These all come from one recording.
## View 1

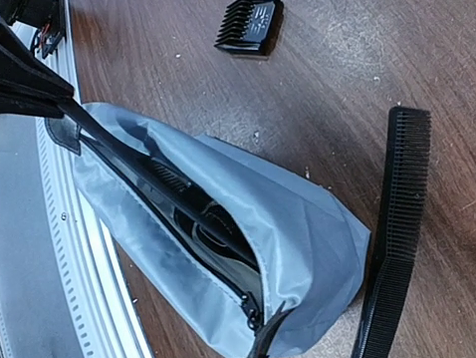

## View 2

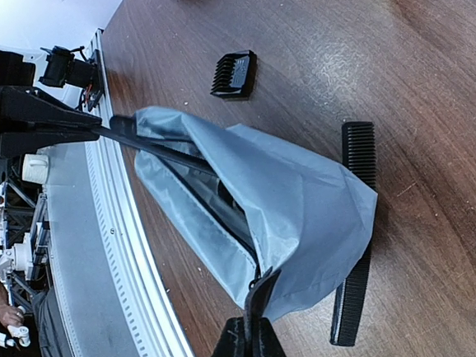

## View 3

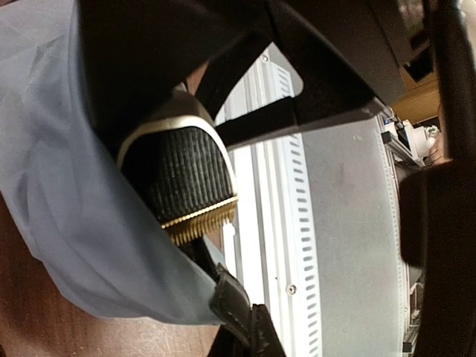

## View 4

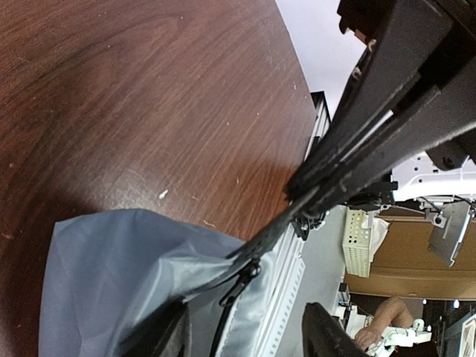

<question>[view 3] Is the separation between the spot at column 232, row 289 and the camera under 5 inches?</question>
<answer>Yes.</answer>
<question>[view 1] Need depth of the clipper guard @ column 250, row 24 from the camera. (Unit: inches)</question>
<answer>9 inches.</answer>
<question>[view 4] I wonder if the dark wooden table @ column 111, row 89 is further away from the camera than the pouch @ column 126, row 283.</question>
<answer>Yes.</answer>
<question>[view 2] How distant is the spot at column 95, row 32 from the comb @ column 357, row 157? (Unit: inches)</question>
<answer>32 inches.</answer>
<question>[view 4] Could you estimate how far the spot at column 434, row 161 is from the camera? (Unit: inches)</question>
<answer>4 inches.</answer>
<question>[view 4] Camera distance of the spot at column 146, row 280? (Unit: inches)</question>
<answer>3 inches.</answer>
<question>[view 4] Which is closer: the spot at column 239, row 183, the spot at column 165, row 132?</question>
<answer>The spot at column 165, row 132.</answer>
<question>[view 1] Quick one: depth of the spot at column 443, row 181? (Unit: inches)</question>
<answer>6 inches.</answer>
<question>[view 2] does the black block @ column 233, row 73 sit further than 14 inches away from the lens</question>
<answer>No.</answer>
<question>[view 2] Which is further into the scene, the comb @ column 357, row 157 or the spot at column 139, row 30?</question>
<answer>The spot at column 139, row 30.</answer>
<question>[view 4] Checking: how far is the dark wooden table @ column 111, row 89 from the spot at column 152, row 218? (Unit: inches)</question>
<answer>4 inches.</answer>
